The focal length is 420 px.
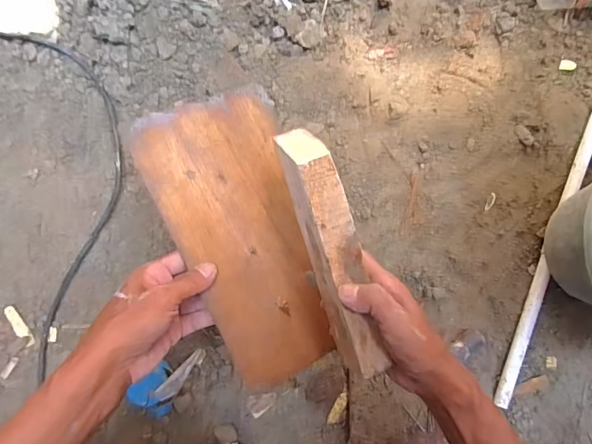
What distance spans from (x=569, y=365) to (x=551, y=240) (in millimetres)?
185

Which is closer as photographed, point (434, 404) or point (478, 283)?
point (434, 404)

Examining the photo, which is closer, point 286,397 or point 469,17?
point 286,397

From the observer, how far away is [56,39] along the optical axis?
1.984 ft

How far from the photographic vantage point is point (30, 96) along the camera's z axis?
61.1 centimetres

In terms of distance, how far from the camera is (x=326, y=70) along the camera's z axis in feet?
2.094

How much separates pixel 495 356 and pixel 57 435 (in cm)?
52.3

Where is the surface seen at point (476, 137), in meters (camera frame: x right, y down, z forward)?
(0.274, -0.127, 0.625)

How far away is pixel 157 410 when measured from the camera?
1.873ft

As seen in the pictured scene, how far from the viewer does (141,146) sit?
0.431 meters

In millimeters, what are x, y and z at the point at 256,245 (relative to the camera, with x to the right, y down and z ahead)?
(-40, 27, 454)

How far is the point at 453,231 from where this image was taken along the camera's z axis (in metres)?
0.602

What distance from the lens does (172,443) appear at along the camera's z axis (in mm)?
562

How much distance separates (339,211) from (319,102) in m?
0.325

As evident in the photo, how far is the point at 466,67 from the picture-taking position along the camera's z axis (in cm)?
64.2

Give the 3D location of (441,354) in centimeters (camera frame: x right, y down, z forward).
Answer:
(12.8, 11.6, 34.8)

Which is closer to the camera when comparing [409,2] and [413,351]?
[413,351]

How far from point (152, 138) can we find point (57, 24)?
294 mm

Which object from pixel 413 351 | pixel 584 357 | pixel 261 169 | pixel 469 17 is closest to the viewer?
pixel 413 351

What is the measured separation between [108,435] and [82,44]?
0.520 meters

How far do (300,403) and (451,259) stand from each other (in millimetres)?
298

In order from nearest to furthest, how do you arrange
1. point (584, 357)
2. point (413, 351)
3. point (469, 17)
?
point (413, 351) → point (584, 357) → point (469, 17)

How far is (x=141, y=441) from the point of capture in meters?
0.568
